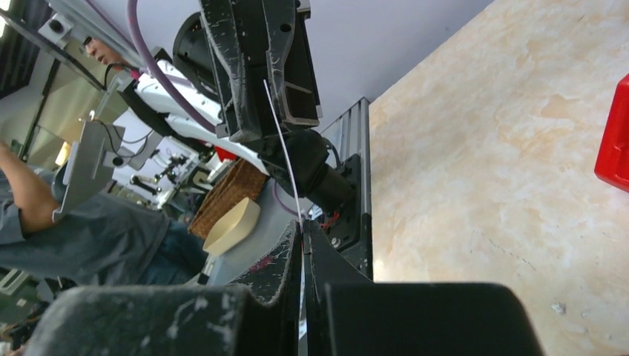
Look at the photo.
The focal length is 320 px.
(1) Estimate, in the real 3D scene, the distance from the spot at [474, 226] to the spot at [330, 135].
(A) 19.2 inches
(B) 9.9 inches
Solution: (A) 19.2 inches
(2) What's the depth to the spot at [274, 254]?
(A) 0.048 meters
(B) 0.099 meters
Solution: (B) 0.099 meters
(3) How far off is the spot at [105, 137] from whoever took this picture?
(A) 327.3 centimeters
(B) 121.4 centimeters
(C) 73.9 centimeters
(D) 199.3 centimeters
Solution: (C) 73.9 centimeters
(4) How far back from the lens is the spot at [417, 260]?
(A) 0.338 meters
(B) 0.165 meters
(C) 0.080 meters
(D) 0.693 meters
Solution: (A) 0.338 meters
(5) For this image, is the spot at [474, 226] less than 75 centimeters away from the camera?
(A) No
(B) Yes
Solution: (B) Yes
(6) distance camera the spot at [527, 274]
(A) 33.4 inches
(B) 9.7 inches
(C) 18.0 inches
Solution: (B) 9.7 inches
